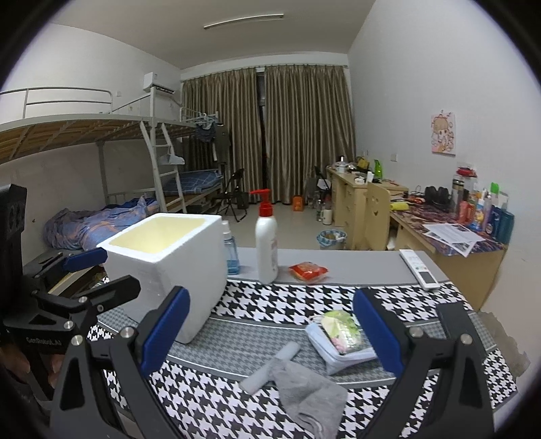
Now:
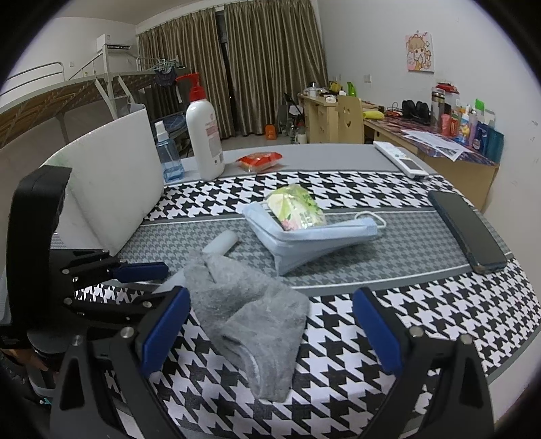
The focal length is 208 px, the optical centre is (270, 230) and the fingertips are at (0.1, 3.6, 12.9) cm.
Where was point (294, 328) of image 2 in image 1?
[340, 407]
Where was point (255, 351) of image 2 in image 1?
[320, 421]
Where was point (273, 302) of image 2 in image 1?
[328, 393]
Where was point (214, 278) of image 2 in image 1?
[292, 379]
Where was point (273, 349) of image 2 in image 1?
[330, 419]
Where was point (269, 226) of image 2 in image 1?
[327, 347]
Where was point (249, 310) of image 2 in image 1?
[313, 398]
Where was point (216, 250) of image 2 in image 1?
[286, 356]
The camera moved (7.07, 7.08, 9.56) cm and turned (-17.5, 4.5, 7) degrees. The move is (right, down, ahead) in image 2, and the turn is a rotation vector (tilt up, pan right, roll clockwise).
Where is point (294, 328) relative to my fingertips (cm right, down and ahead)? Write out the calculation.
Same point in image 1: (340, 407)
Lens distortion: too large to triangulate
Depth: about 13.0 cm
Right of the camera: about 1.6 cm
Down from the camera: about 6.7 cm
From the fingertips = (right, down, depth) - fingertips = (1.6, 6.7, 13.0) - (0.1, 3.6, 12.9) = (1.5, 3.1, 0.1) cm
Between the fingers? no
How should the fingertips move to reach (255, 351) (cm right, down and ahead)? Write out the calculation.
Same point in image 1: (320, 421)
Lens distortion: too large to triangulate
Depth: about 11.0 cm
Right of the camera: about -0.9 cm
Down from the camera: about 7.3 cm
From the fingertips = (right, down, depth) - fingertips = (-0.9, 7.3, 11.0) - (0.1, 3.6, 12.9) = (-1.0, 3.7, -1.9) cm
Between the fingers? no
